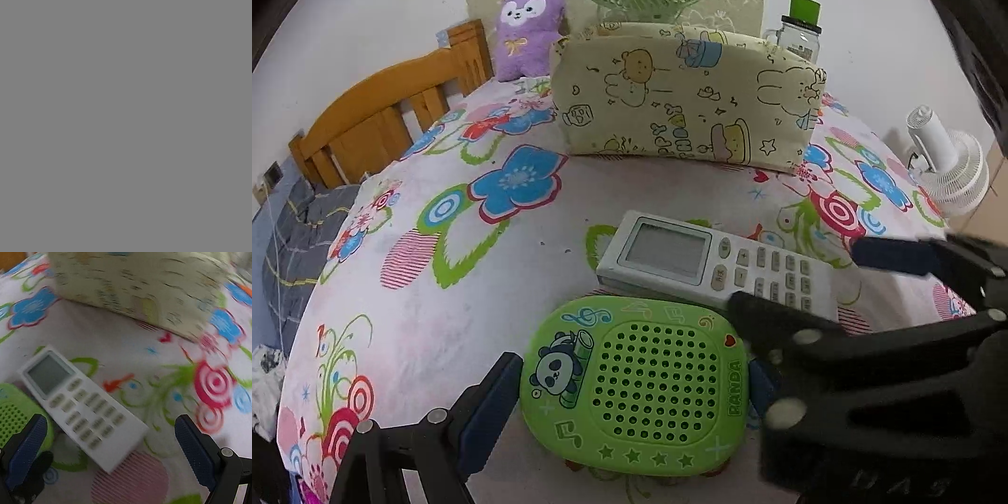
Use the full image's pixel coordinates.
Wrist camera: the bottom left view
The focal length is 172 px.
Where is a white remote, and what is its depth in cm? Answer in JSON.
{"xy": [81, 407], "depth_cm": 12.5}
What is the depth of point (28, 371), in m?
0.14
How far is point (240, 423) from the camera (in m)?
0.12
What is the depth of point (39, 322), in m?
0.21
